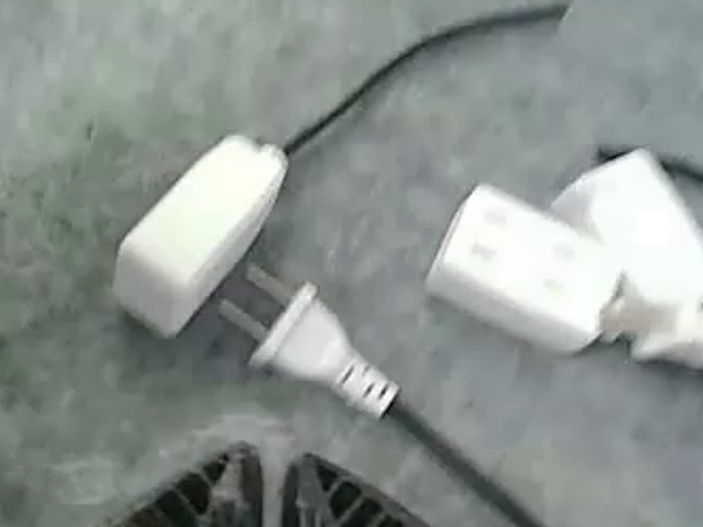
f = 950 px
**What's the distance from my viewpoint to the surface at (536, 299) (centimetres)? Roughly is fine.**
26 cm

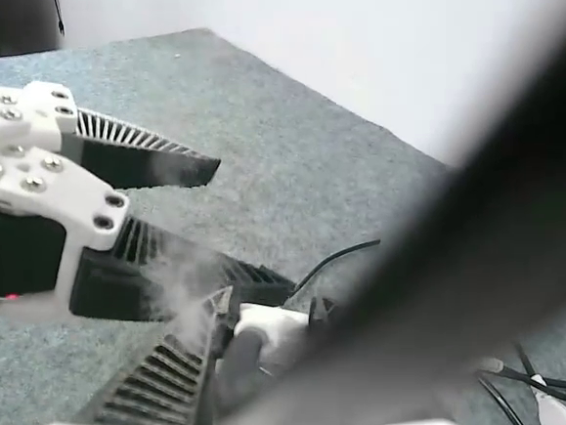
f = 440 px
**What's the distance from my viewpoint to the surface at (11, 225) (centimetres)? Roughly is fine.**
11 cm

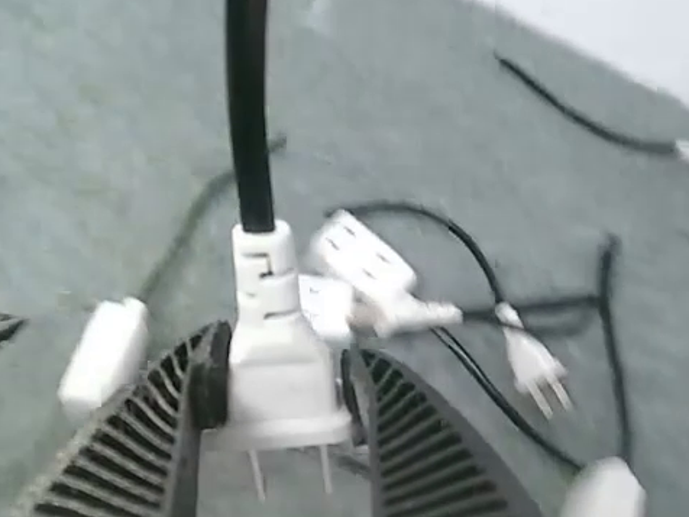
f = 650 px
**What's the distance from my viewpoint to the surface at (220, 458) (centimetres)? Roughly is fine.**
29 cm

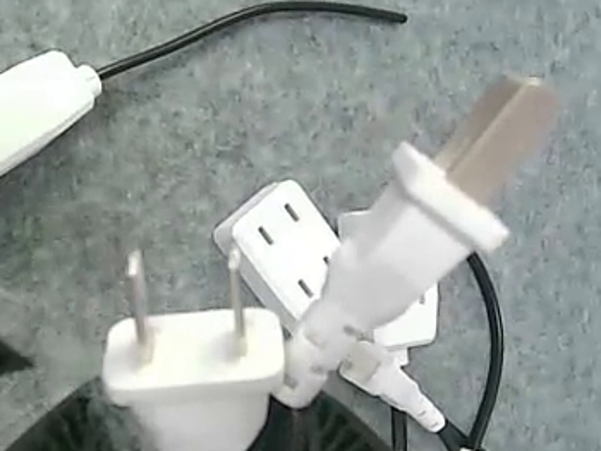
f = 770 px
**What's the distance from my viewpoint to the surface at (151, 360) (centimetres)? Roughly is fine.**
10 cm

